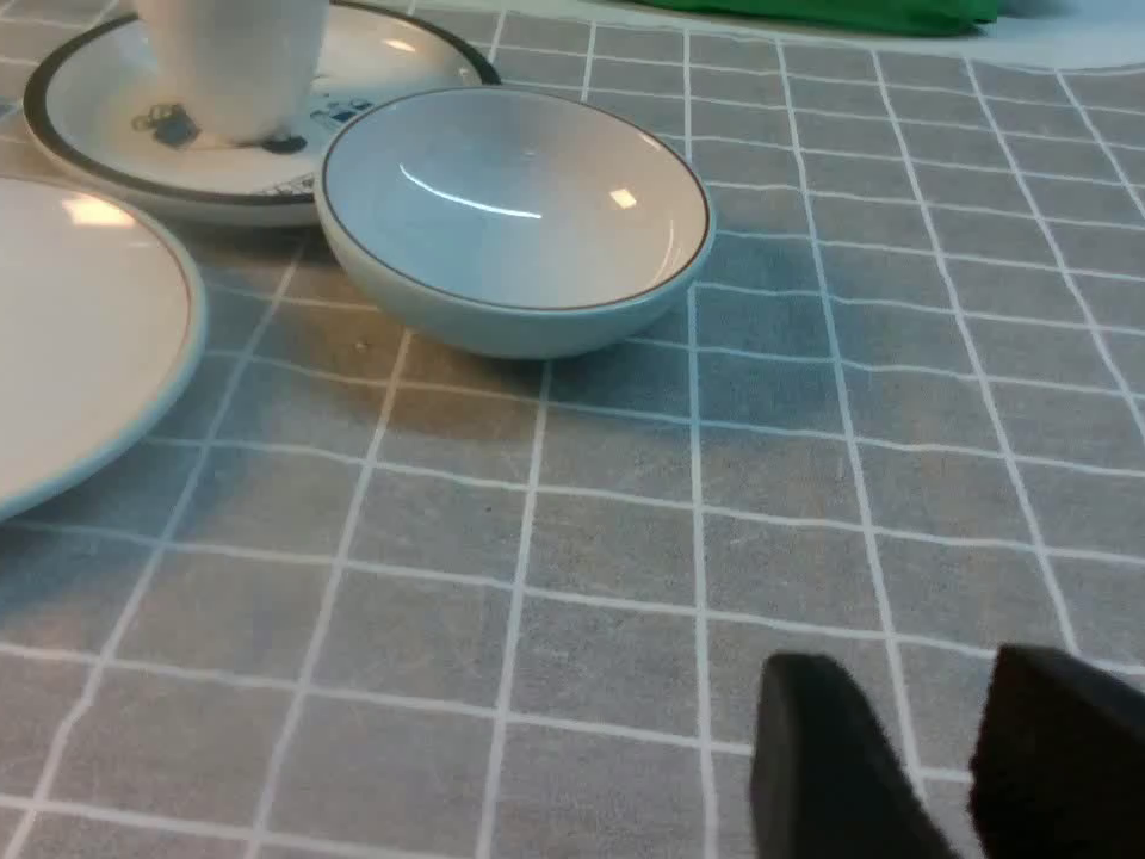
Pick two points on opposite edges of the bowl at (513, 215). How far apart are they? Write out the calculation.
Physical size ~ 12.3 cm
Edge pixels: (316, 184), (705, 262)
Size in pixels = sqrt((705 - 316)**2 + (262 - 184)**2) = 397 px
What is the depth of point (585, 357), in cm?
36.3
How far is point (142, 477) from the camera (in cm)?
30.7
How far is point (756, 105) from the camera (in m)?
0.512
